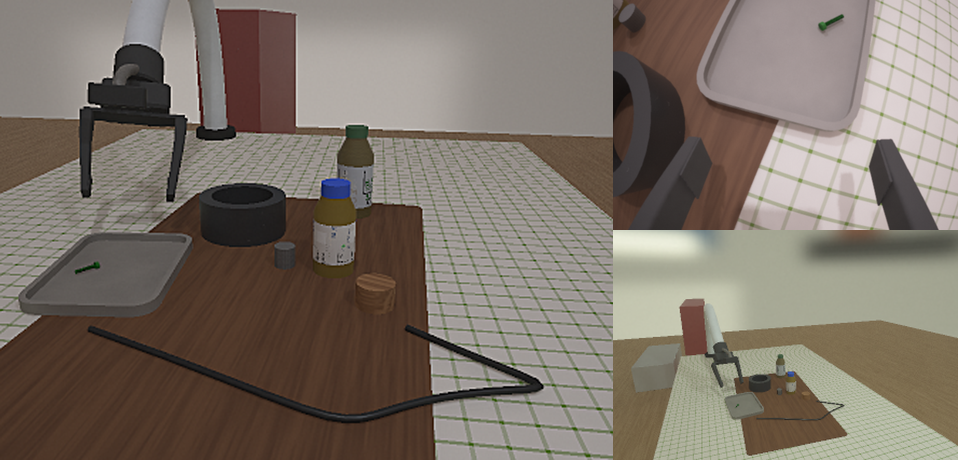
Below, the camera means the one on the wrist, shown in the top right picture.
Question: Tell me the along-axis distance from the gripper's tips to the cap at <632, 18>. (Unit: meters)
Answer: 0.093

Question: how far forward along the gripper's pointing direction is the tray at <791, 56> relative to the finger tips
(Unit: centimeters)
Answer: 8.7

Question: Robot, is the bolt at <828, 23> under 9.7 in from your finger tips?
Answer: Yep

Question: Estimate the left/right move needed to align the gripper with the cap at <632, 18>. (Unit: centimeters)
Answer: left by 16.4

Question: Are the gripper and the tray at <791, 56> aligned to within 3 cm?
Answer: Yep

